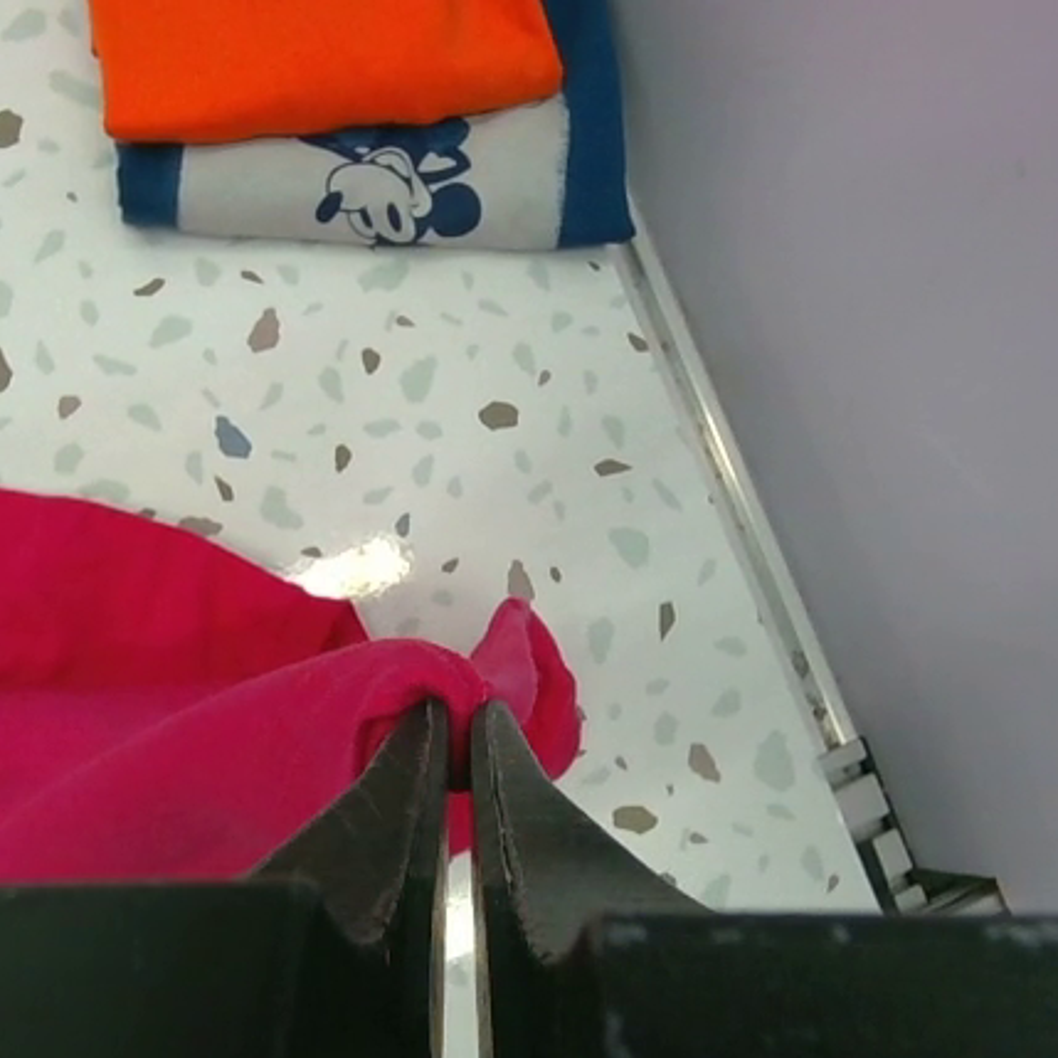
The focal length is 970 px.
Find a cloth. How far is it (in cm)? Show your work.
Pixel: (529, 178)
Endpoints: (118, 168), (619, 118)
Size in the image = √((619 - 118)² + (168 - 118)²) = 503 px
Real size ≈ 22.8 cm
Depth = focal length × real size / size in the image = 970 × 22.8 / 503 = 44.0 cm
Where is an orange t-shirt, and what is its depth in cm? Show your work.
Pixel: (198, 72)
Endpoints: (102, 71), (561, 71)
Size in the image = 561 - 102 = 459 px
Real size ≈ 19.8 cm
Depth = focal length × real size / size in the image = 970 × 19.8 / 459 = 41.8 cm
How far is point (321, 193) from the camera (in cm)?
42.1
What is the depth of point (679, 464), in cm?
47.2
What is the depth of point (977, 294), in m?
0.359
